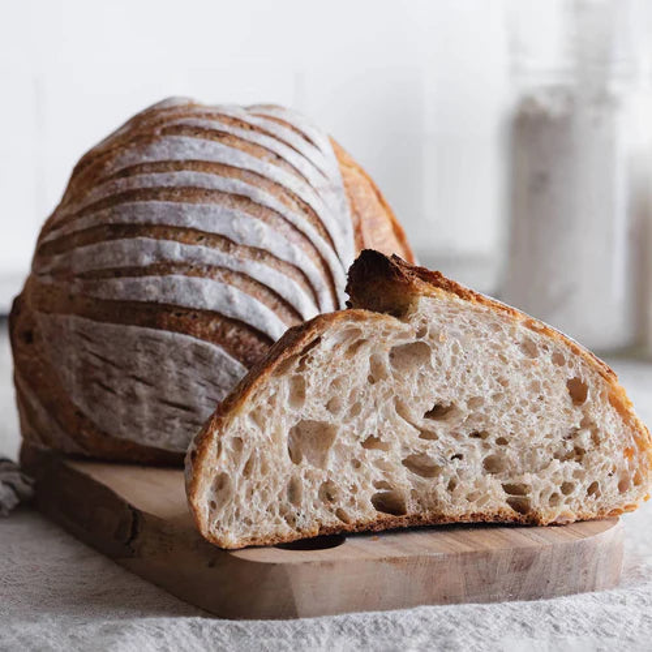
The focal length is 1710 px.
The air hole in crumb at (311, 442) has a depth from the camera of 55.0 cm.
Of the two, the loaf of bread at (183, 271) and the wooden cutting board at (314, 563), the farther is the loaf of bread.
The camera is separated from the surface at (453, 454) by 55.7 cm.
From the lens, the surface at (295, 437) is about 55.0 cm away.
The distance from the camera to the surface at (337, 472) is 54.7 cm.
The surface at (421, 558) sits 52.6 cm from the camera.
